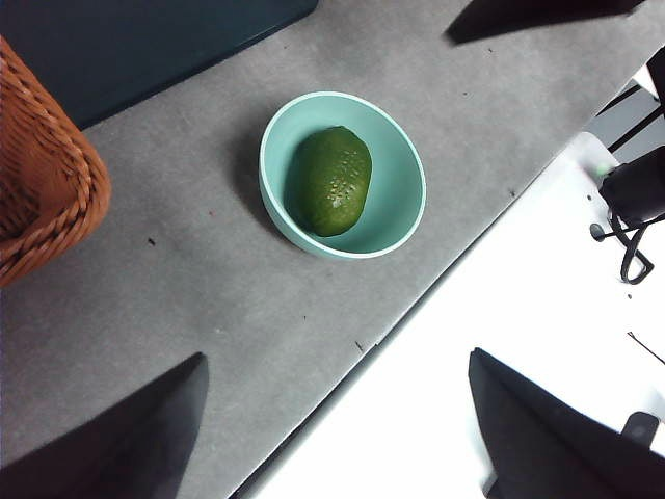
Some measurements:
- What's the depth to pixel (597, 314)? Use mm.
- About 439 mm.
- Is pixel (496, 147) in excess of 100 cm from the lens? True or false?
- false
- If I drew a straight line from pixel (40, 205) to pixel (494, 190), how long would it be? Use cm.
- I get 35.4 cm.
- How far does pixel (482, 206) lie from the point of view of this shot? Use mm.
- Depth: 424 mm.
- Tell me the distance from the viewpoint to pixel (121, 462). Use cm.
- Depth: 8.2 cm.
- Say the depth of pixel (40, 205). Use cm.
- The camera is 26.7 cm from pixel (40, 205).
